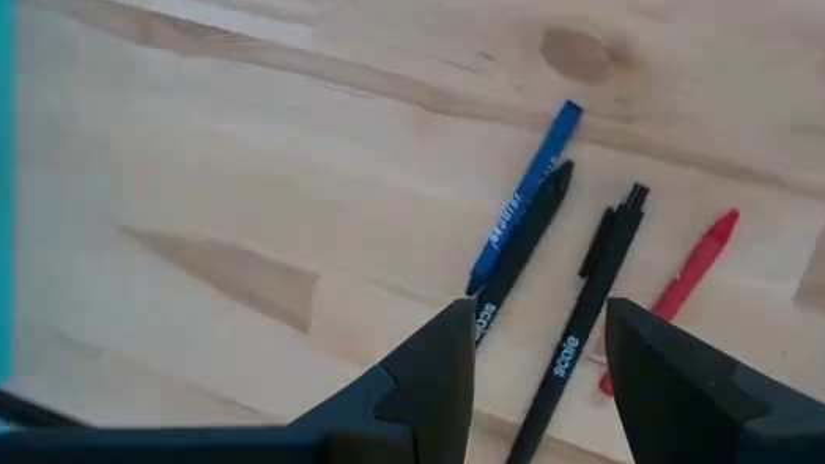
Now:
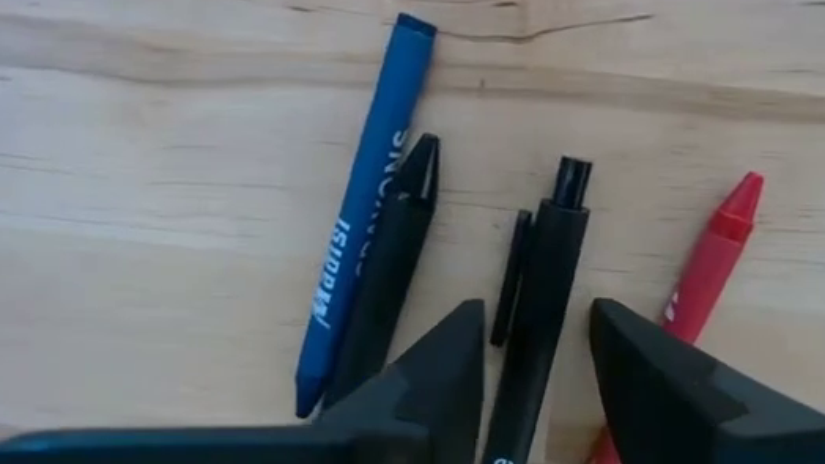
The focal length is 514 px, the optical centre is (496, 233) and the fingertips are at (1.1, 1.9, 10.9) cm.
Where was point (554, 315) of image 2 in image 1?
[614, 266]
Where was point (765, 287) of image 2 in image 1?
[735, 273]
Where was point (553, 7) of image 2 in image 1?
[643, 105]
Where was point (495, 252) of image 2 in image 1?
[591, 225]
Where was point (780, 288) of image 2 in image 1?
[743, 275]
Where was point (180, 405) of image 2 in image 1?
[407, 275]
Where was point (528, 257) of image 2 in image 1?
[606, 234]
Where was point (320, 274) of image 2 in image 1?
[498, 220]
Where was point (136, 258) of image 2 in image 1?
[404, 194]
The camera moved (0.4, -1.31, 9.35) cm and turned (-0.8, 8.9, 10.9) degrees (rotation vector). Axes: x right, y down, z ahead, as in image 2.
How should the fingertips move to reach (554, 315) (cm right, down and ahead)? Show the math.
In image 1: (614, 266)
Lens distortion: small
Corrected for the turn = (614, 266) rotated by (0.8, -8.9, -10.9) degrees = (536, 243)
Disparity in y = 243 - 315 = -72 px
Pixels from centre = 243 - 233 = 10 px
Depth = (focal length * move down - pixels from centre * move ahead) / disparity = (514 * (-1.31) - 10 * 9.35) / (-72) = (-673.34 - 93.5) / (-72) = -766.84 / (-72) = 10.7 cm
Right of the camera = (x - centre x) * depth / focal length = (554 - 496) * 10.7 / 514 = 1.2 cm
Down from the camera = (y - centre y) * depth / focal length = (315 - 233) * 10.7 / 514 = 1.7 cm
From the fingertips = (right, down, depth) - fingertips = (1.2, 1.7, 10.7) - (1.1, 1.9, 10.9) = (0.1, -0.2, -0.2) cm
Would closing now pinch that exact spot? yes
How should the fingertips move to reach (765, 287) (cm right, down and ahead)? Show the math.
In image 1: (735, 273)
Lens distortion: small
Corrected for the turn = (735, 273) rotated by (0.8, -8.9, -10.9) degrees = (646, 228)
Disparity in x = 646 - 765 = -119 px
Pixels from centre = 646 - 496 = 150 px
Depth = (focal length * move right - pixels from centre * move ahead) / disparity = (514 * 0.4 - 150 * 9.35) / (-119) = (205.6 - 1402.5) / (-119) = -1196.9 / (-119) = 10.1 cm
Right of the camera = (x - centre x) * depth / focal length = (765 - 496) * 10.1 / 514 = 5.3 cm
Down from the camera = (y - centre y) * depth / focal length = (287 - 233) * 10.1 / 514 = 1.1 cm
From the fingertips = (right, down, depth) - fingertips = (5.3, 1.1, 10.1) - (1.1, 1.9, 10.9) = (4.2, -0.8, -0.8) cm
Would closing now pinch that exact spot? maybe
